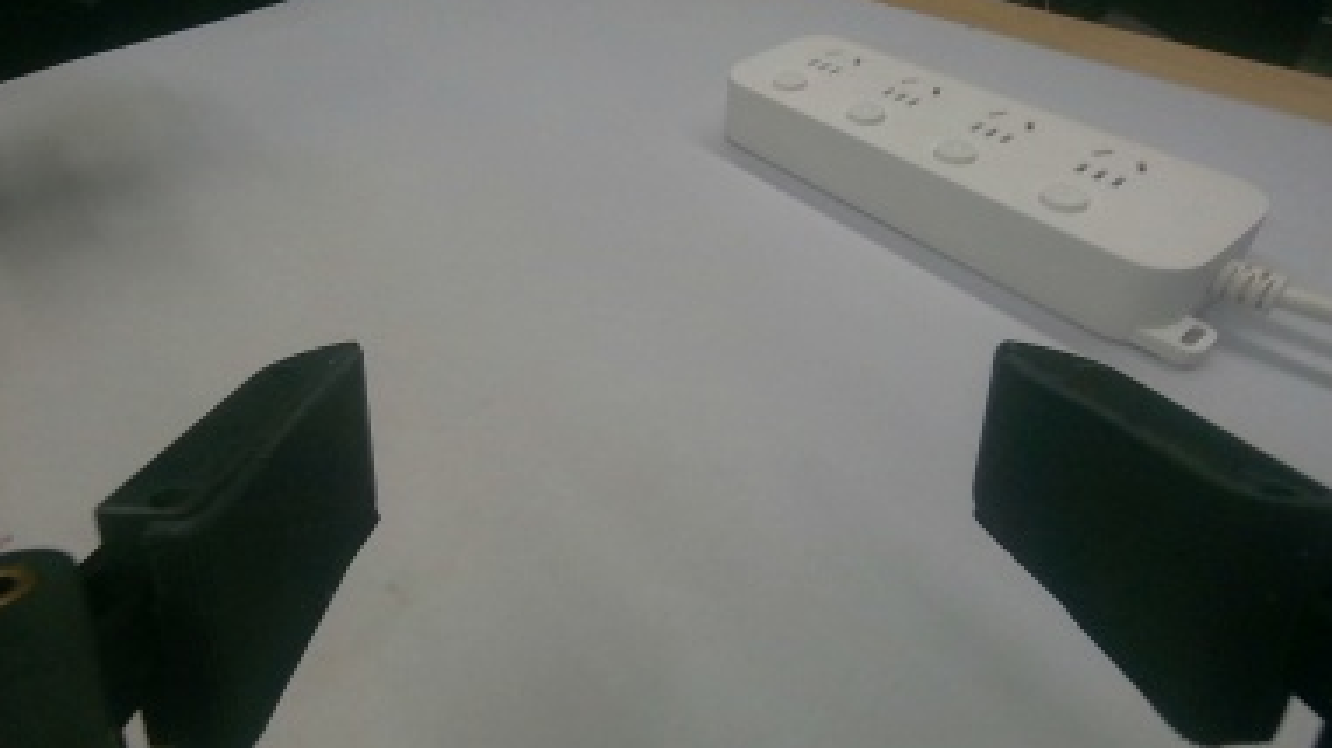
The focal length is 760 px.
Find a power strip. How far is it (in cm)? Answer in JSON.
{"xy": [1096, 221], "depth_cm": 24.1}
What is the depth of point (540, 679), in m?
0.180
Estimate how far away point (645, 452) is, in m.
0.228
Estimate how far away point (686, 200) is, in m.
0.324
